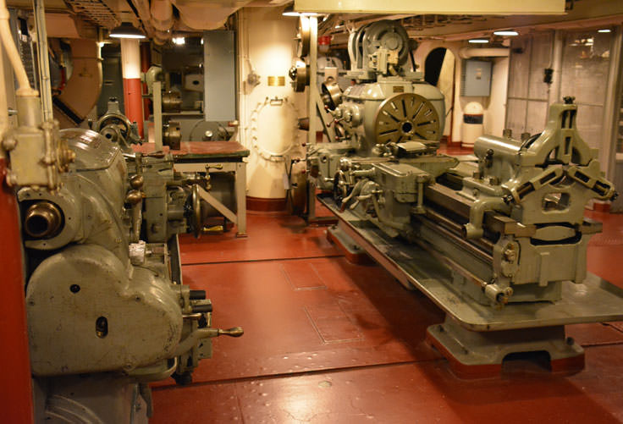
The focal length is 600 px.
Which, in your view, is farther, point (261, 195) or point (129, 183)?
point (261, 195)

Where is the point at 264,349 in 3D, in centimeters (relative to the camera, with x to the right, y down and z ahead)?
(-29, 84, 369)

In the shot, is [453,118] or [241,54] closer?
[241,54]

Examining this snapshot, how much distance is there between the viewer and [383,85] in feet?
16.9

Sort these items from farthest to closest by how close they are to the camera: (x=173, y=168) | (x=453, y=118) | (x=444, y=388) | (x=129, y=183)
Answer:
(x=453, y=118) → (x=173, y=168) → (x=444, y=388) → (x=129, y=183)

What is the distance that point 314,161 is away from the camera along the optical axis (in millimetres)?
5809

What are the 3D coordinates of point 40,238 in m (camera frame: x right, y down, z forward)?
(-0.75, 0.07, 1.66)

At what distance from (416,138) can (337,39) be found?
22.0 feet

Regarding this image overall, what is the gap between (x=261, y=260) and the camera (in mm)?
5426

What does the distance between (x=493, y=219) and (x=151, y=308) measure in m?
1.94

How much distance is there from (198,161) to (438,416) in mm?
3642

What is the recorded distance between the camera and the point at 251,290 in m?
4.68

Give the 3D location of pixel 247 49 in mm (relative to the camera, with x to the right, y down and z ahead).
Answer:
(-712, -1810, 6707)

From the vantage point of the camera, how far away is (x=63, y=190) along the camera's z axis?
5.58 feet

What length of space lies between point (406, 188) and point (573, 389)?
5.11 ft

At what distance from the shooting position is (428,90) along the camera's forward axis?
5320 mm

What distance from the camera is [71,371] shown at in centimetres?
175

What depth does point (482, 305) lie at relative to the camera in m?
3.35

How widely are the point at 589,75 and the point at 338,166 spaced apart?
368cm

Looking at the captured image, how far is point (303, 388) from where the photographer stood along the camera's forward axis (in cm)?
323

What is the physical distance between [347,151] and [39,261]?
425 cm

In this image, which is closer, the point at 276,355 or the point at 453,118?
the point at 276,355

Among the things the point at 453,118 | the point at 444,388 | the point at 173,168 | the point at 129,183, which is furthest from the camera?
the point at 453,118
